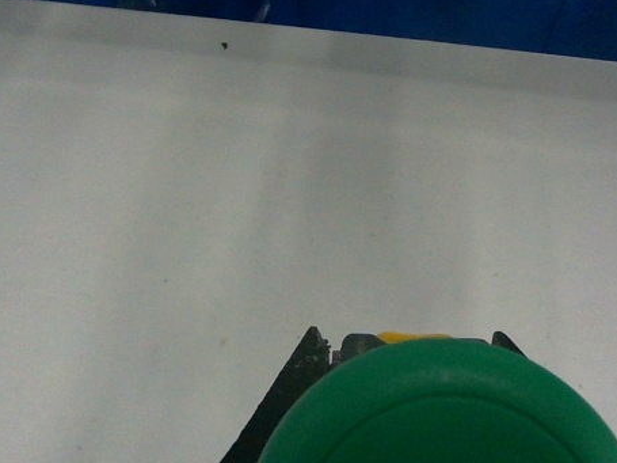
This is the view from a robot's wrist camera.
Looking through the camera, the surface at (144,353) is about 10.0 in away.
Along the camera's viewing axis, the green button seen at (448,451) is 2.4 in out.
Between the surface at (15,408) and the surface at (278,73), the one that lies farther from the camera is the surface at (278,73).
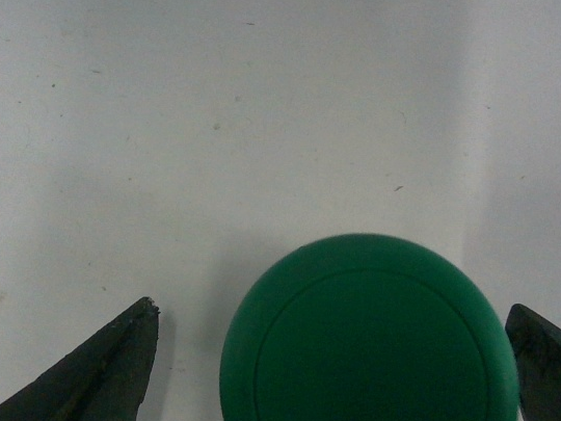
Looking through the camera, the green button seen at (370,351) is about 2.6 in away.
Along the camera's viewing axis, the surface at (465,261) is 5.0 in out.
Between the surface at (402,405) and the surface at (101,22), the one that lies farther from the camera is the surface at (101,22).
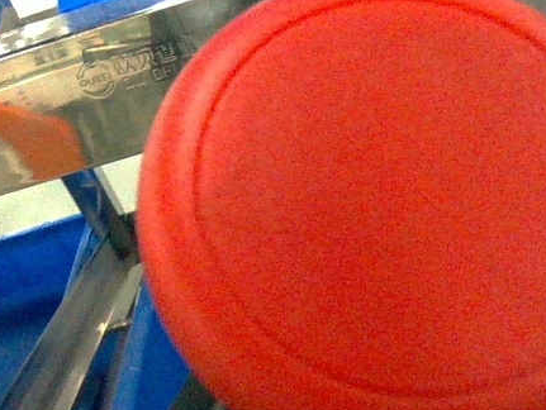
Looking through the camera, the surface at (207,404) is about 2.9 in away.
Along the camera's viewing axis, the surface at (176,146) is 2.6 in out.
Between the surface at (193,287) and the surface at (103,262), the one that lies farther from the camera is the surface at (103,262).
